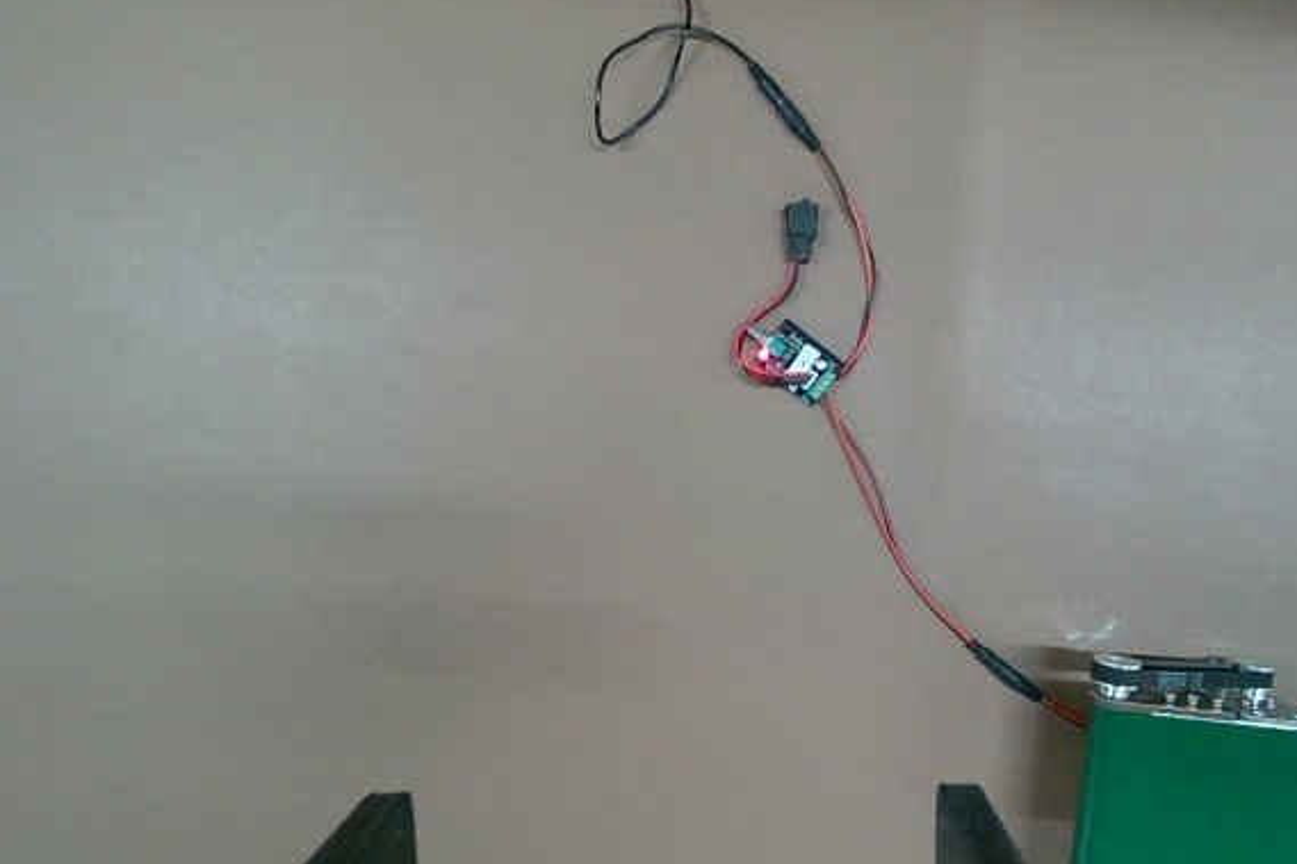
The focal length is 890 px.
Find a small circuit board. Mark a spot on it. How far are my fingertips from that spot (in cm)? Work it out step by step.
Where the fingertips would meet: at (681, 809), depth ≈ 16.4 cm
Small circuit board: at (787, 352), depth ≈ 56.5 cm
Forward = object depth - fingertip depth = 56.5 - 16.4 = 40.1 cm
Right of the fingertips ≈ 4.3 cm
Down from the fingertips ≈ -14.1 cm
Straight-line distance = sqrt(forward^2 + right^2 + down^2) = sqrt(40.1^2 + 4.3^2 + (-14.1)^2) = 42.7 cm
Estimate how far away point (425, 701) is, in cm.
59.2
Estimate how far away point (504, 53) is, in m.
0.56
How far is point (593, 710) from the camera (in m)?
0.59
